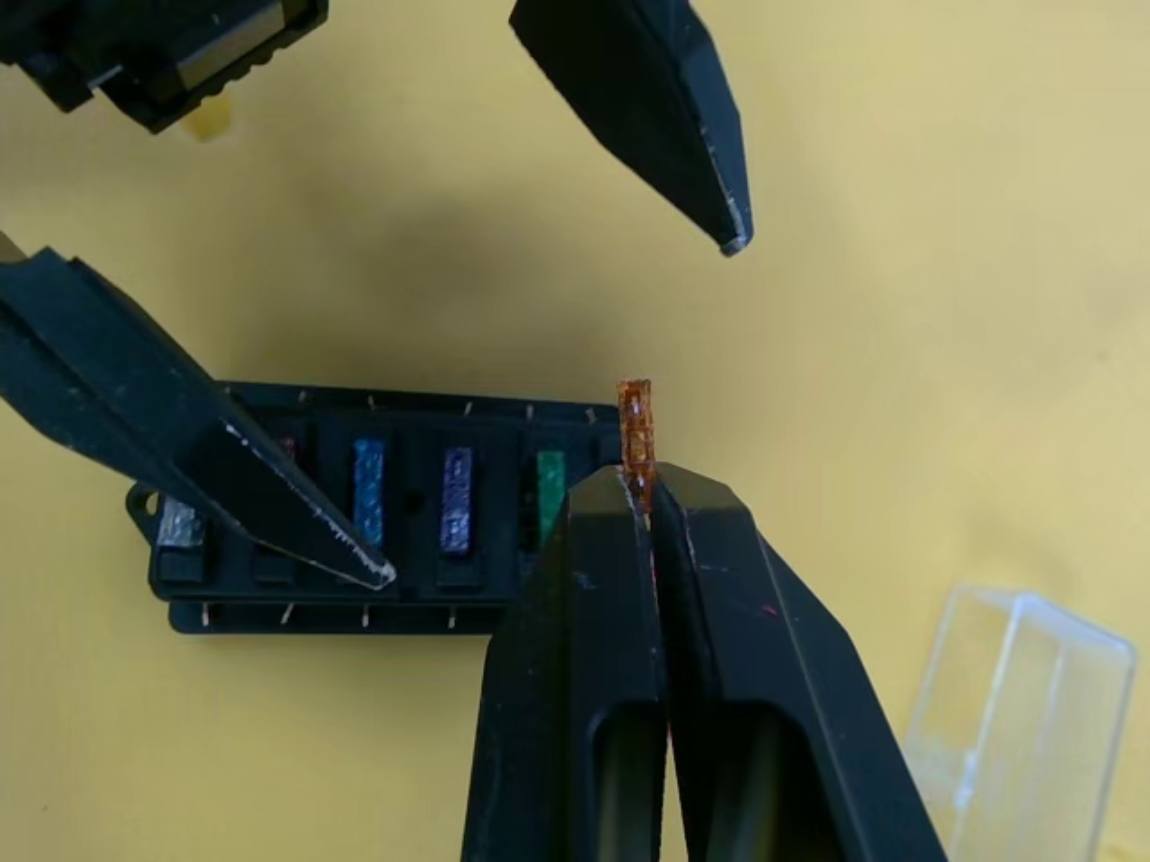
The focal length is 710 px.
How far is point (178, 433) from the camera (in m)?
0.087
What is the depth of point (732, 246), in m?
0.112
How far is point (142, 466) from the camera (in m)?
0.088
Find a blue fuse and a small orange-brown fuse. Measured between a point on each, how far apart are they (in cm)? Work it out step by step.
Blue fuse: pixel (457, 458), depth ≈ 14.1 cm
Small orange-brown fuse: pixel (636, 421), depth ≈ 10.2 cm
Difference across the image ≈ 3.3 cm
Depth difference = 14.1 - 10.2 = 3.9 cm
Distance = √(difference across the image² + depth difference²) = √(3.3² + 3.9²) = 5.1 cm
